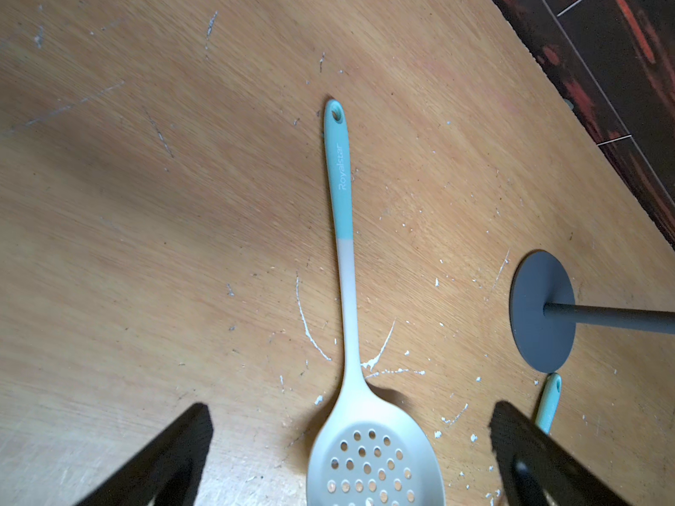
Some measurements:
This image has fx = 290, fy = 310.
### aligned with the handle located at (336,129) within 0.044 m? Reply YES or NO.
NO

### Please estimate how far the handle located at (336,129) lies ahead of the gripper tips along its pointing axis. I need it in m. Digits only.
0.185

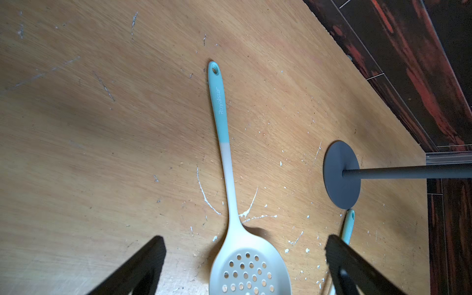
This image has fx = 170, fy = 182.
### aligned with the handle located at (215,80) within 0.04 m? Reply YES or NO.
NO

### Please estimate how far the handle located at (215,80) lies ahead of the gripper tips along its pointing axis. I need it in m. Digits only.
0.178

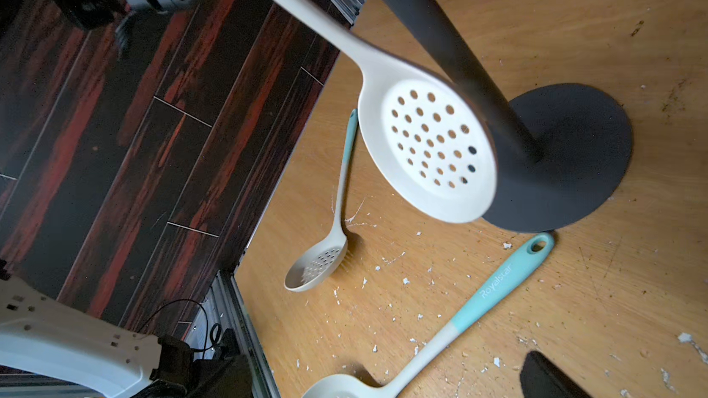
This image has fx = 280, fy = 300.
### Please estimate how far the handle located at (338,217) lies ahead of the gripper tips along its pointing axis. I need it in m. Digits only.
0.324

